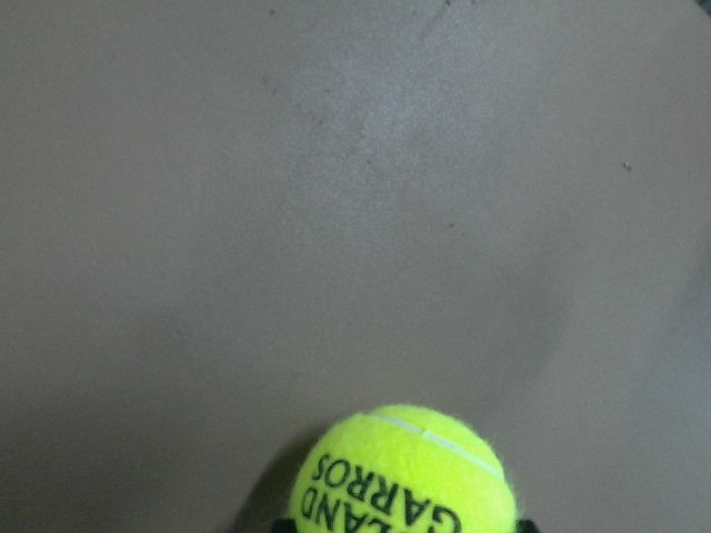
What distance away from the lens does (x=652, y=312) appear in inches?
8.64

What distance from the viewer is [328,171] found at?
0.607 ft

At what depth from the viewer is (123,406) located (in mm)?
164

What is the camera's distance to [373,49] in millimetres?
192

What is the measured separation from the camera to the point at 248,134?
17.8cm

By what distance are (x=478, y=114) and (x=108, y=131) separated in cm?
13.4

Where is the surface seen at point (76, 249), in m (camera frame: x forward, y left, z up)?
(0.162, 0.089, 0.005)

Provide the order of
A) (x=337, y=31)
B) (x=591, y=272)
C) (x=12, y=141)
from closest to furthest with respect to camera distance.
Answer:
1. (x=12, y=141)
2. (x=337, y=31)
3. (x=591, y=272)

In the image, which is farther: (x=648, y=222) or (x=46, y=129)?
(x=648, y=222)

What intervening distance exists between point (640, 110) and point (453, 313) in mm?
125

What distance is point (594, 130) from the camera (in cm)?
21.7

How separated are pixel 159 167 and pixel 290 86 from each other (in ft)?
0.177

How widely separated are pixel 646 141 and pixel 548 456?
141 millimetres

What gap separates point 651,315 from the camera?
21.9 centimetres

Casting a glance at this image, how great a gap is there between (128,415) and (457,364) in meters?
0.115

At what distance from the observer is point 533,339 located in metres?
0.203

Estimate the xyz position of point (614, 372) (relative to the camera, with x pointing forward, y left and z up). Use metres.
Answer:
(0.213, -0.107, -0.045)

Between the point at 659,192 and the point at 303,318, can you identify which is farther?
the point at 659,192

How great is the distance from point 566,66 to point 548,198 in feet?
0.187

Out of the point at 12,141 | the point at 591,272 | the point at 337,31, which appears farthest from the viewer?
the point at 591,272

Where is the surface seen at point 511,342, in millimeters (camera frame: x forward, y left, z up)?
(201, -60, -30)

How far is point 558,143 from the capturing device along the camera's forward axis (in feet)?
0.694

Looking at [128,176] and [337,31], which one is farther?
[337,31]
